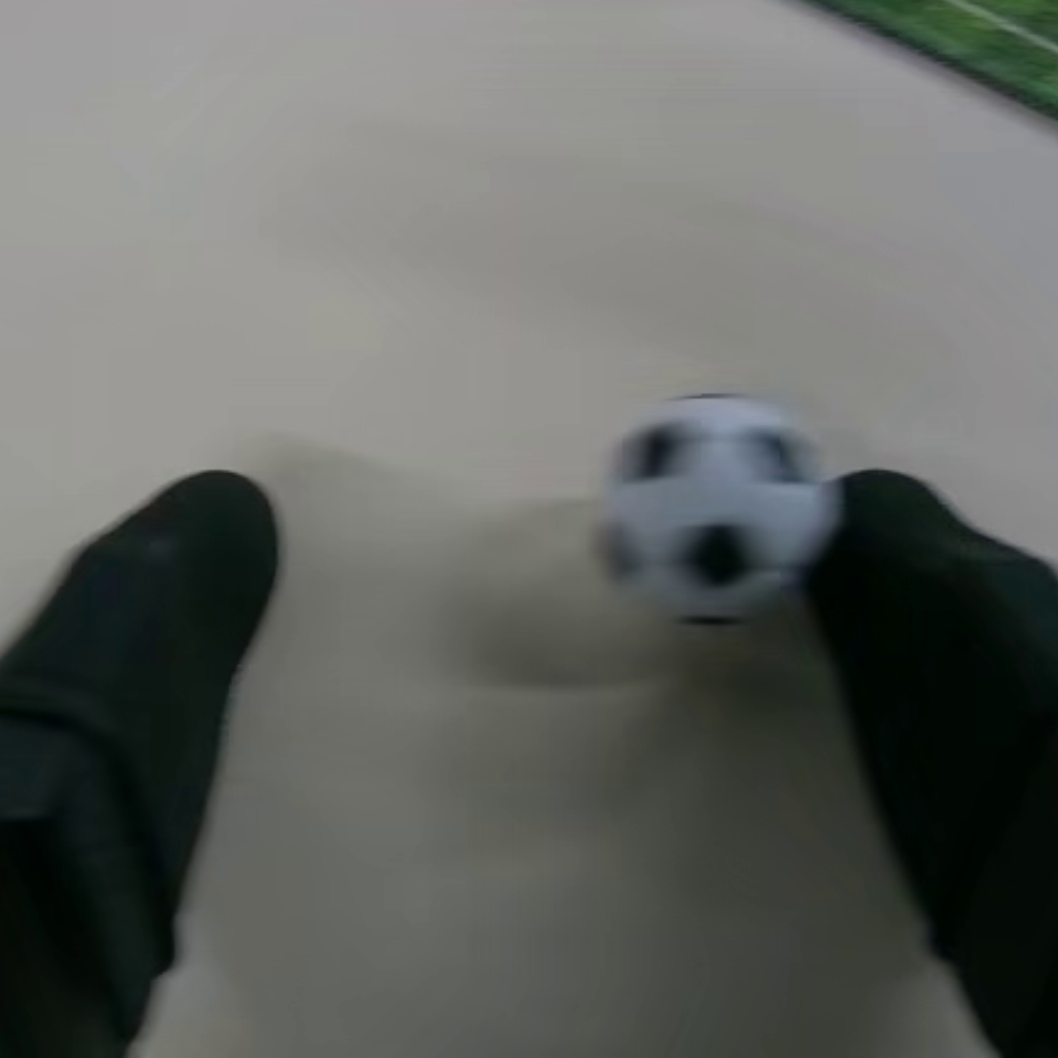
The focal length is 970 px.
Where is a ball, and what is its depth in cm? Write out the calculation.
Position in the image: (714, 508)
Edge pixels: (627, 582), (797, 436)
Apparent size = sqrt((797 - 627)^2 + (582 - 436)^2) = 224 px
Actual size ≈ 2.1 cm
Depth = focal length * actual size / apparent size = 970 * 2.1 / 224 = 9.1 cm
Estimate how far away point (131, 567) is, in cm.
7.5
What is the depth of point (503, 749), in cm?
10.0
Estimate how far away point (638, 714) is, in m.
0.102
